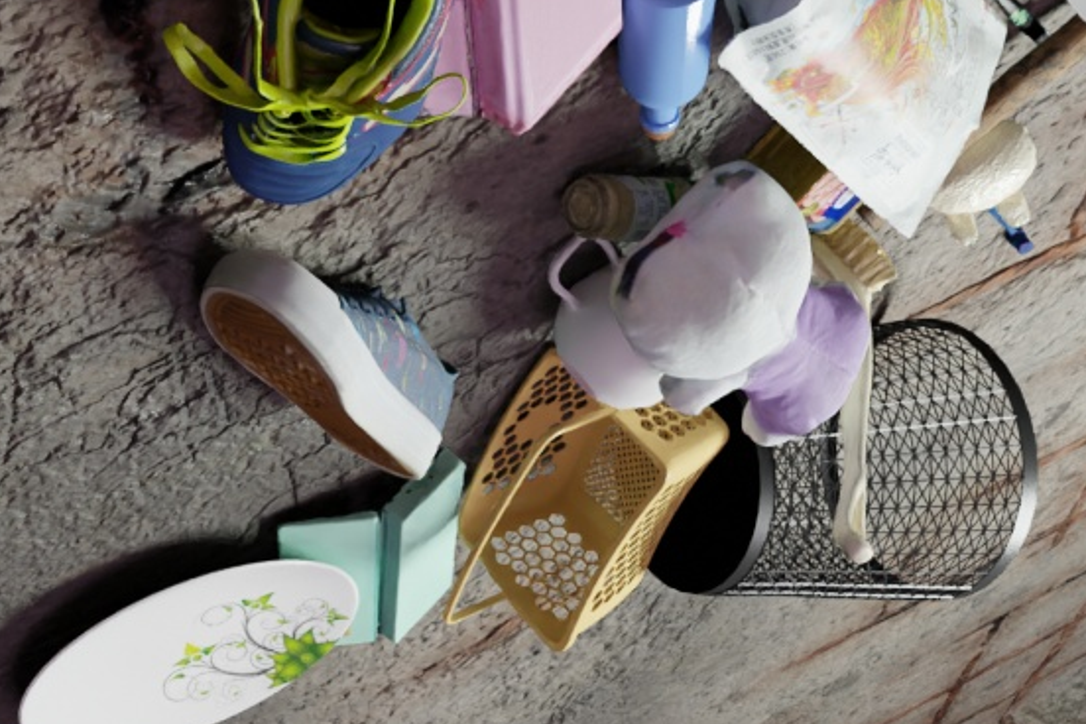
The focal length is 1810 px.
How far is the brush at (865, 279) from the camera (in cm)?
116.8
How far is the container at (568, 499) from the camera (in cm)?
119.9
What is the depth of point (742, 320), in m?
1.026
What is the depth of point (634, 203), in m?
1.047
